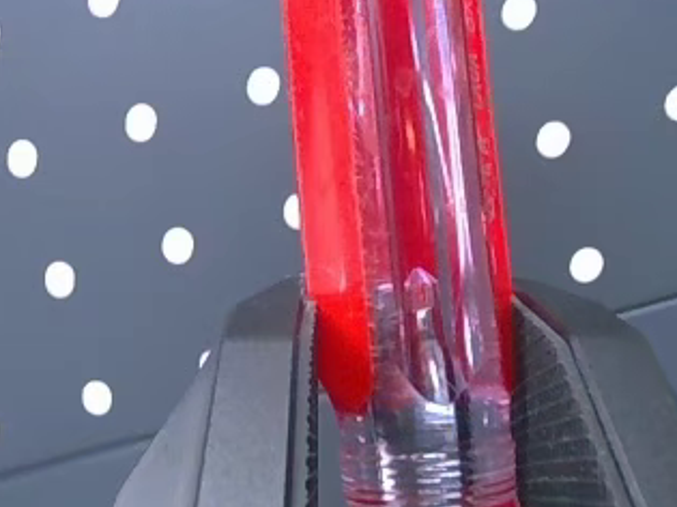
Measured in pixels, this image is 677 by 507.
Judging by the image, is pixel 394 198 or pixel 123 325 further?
pixel 123 325

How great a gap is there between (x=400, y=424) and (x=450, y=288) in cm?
1.5

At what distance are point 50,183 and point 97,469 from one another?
0.183ft

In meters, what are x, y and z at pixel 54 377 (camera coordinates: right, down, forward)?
(-0.055, 0.024, 0.164)

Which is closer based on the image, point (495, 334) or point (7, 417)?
point (495, 334)

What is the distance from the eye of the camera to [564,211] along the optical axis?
15.3cm

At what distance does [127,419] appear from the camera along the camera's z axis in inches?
6.41

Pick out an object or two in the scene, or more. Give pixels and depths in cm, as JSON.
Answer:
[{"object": "red-handled screwdriver", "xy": [392, 179], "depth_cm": 9.0}]

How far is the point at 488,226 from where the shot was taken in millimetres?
92

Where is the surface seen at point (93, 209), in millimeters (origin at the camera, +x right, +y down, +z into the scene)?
(-46, -8, 160)

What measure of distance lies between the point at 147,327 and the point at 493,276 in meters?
0.09

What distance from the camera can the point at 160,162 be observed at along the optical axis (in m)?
0.16

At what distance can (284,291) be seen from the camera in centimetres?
9.8

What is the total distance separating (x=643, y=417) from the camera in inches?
2.80

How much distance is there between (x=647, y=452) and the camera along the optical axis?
6.8cm

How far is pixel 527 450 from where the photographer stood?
9.0 centimetres

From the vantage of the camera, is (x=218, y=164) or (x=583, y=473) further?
(x=218, y=164)

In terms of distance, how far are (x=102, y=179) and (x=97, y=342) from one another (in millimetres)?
31
